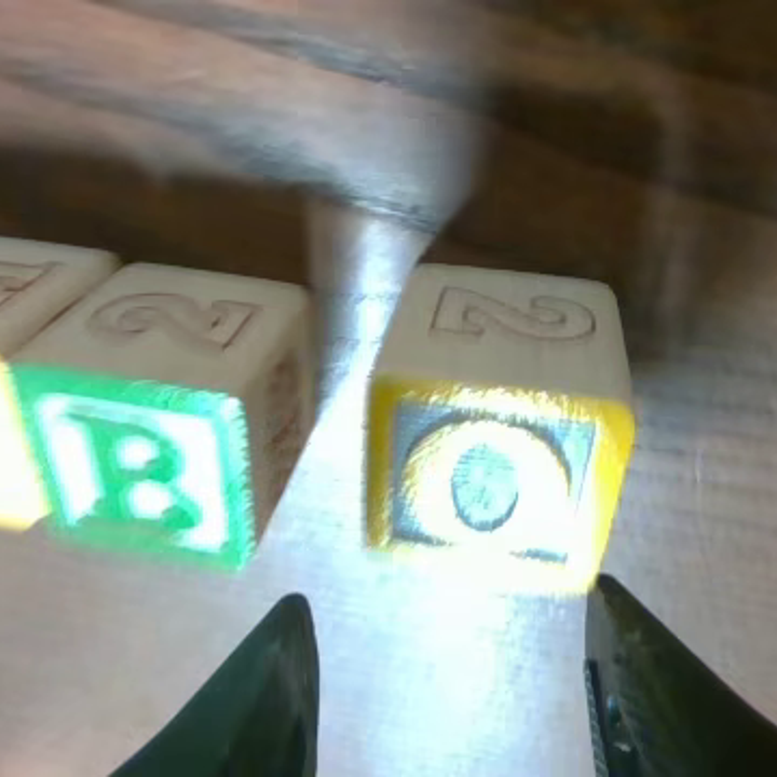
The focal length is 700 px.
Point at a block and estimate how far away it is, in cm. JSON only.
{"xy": [501, 389], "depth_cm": 7.6}
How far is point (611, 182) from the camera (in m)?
0.091
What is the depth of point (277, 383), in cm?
9.5
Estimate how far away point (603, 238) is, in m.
0.095
